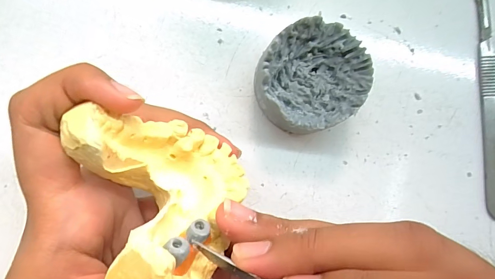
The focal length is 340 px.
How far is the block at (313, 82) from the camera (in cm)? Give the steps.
Opposite edges: (254, 75), (373, 75)
Physical size ≈ 5.9 cm
Size in pixels = 373 - 254 = 119 px
Depth = focal length × physical size / size in pixels = 340 × 5.9 / 119 = 16.9 cm
